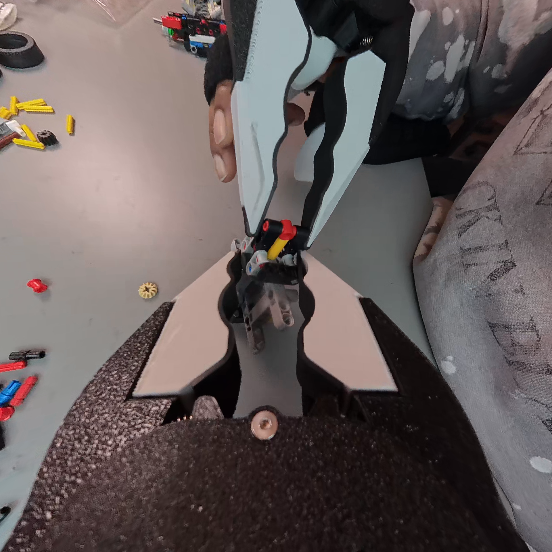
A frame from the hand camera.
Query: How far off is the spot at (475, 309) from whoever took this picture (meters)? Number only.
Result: 0.174
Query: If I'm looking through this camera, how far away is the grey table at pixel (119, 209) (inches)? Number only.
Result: 7.9
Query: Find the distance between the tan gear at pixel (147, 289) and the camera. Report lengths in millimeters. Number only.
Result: 177
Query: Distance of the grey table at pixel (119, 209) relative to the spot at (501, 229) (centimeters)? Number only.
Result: 30.2
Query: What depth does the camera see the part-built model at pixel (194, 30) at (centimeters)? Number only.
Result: 29.9
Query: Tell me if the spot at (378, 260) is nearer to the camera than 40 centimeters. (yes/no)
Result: yes
